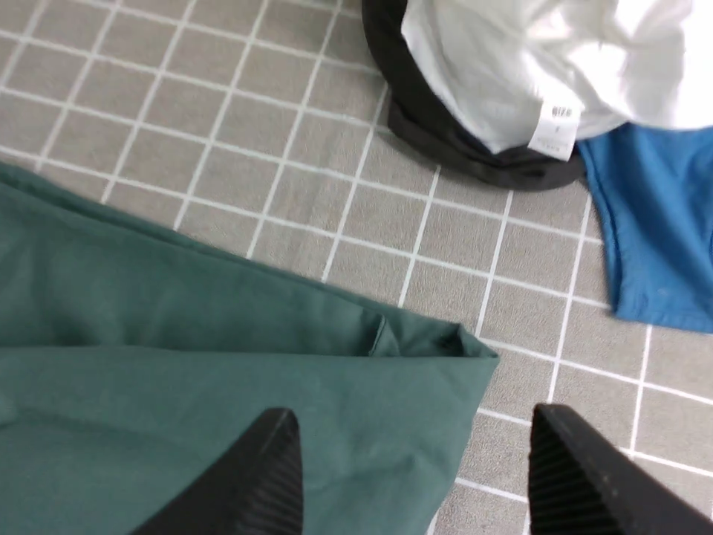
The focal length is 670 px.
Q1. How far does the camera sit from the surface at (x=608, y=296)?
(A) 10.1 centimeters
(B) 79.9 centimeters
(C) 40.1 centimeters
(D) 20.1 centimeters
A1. (C)

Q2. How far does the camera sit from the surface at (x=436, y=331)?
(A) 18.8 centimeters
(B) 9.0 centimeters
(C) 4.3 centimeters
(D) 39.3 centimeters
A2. (D)

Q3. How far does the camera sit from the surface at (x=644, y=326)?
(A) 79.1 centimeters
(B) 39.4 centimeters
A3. (B)

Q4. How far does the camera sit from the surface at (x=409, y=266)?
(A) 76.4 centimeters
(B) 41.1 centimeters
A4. (B)

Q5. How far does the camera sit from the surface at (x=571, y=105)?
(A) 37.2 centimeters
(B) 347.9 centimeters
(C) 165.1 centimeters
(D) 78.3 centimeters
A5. (A)

